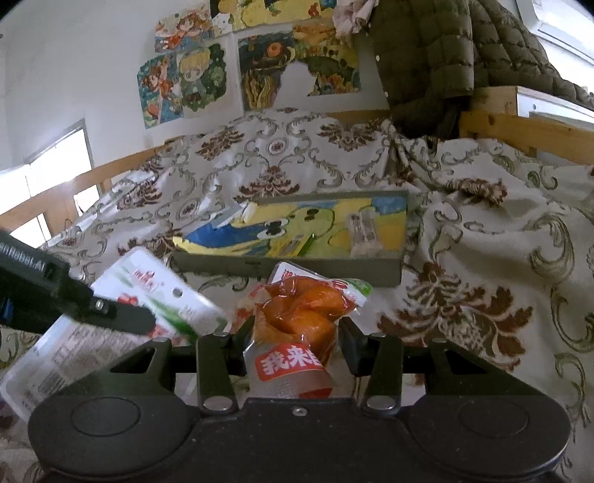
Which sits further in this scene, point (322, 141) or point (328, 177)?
point (322, 141)

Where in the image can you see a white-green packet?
[163,297]

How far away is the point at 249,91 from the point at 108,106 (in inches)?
34.17

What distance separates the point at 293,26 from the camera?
920mm

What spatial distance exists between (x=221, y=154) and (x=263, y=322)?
737 millimetres

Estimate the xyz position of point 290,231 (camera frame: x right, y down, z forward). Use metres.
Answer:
(-0.018, -0.044, 0.493)

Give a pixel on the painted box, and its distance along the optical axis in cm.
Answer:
(297, 230), 48.8 cm

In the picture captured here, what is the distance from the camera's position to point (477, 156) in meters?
0.436

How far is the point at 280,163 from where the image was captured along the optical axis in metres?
0.717

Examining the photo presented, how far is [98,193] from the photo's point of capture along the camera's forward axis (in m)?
0.729

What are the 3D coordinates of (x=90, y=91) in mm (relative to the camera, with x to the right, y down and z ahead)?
(-1250, -982, 1066)

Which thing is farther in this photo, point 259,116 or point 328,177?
point 259,116

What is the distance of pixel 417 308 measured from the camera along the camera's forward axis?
10.78 inches

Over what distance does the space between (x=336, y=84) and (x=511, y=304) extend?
1.162 meters

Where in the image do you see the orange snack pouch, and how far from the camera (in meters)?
(300, 316), 0.132 meters

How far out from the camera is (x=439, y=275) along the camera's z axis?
29.6 centimetres

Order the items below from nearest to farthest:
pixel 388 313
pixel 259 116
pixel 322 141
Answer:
pixel 388 313, pixel 322 141, pixel 259 116

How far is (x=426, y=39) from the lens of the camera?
543 millimetres

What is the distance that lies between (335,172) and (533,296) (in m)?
0.553

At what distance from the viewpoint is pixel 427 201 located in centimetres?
45.6
